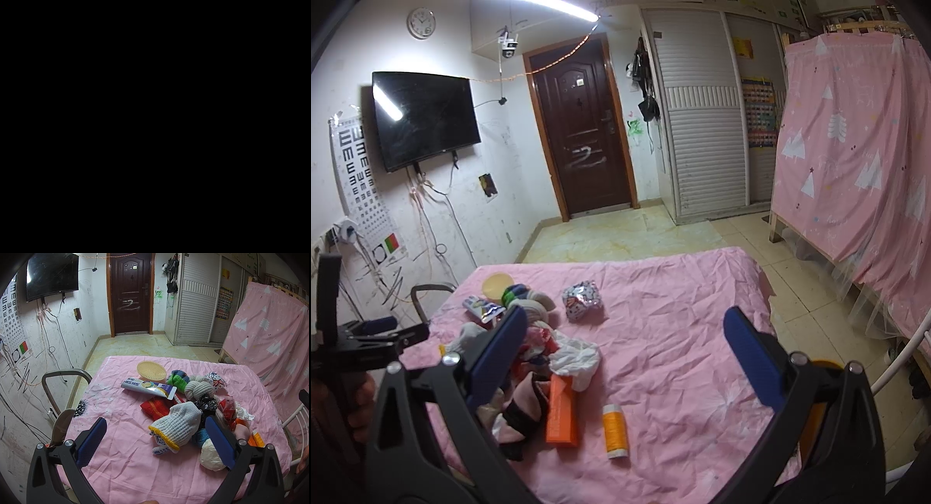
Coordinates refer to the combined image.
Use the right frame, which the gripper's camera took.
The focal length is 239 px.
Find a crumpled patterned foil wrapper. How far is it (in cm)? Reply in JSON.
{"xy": [582, 300], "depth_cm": 31.6}
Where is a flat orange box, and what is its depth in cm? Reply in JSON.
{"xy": [562, 411], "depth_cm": 17.7}
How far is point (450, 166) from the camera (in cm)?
118.8
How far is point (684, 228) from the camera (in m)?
2.108
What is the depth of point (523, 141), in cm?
227.5
